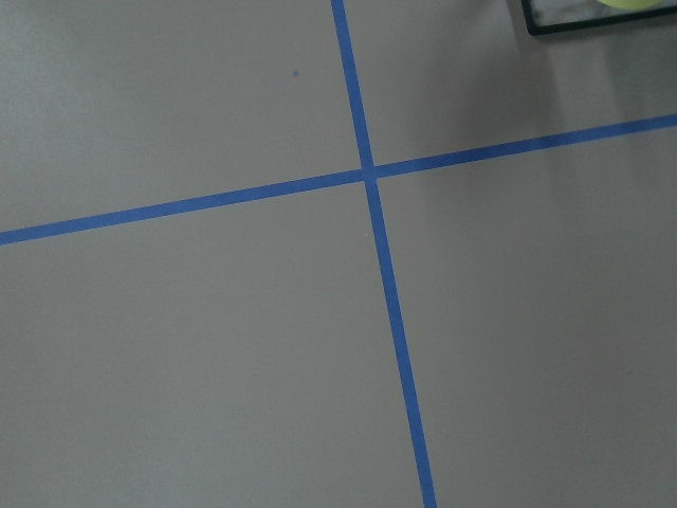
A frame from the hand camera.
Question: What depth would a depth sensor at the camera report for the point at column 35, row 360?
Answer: 393 mm

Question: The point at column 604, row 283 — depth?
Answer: 399 mm

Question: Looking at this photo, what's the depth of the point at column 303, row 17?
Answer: 405 mm

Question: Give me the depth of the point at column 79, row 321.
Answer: 395 mm

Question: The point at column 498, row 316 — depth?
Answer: 397 mm

